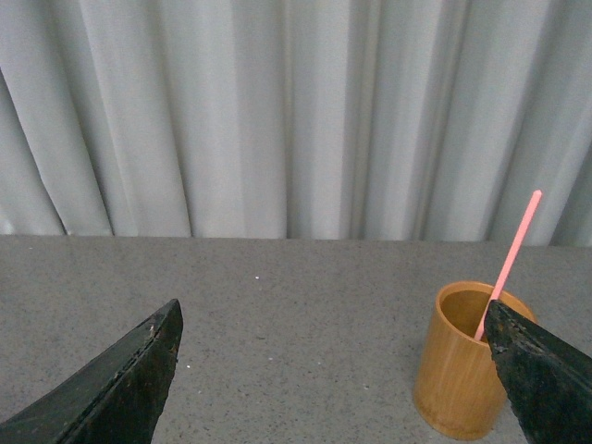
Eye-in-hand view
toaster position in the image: Not in view
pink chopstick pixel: (511, 260)
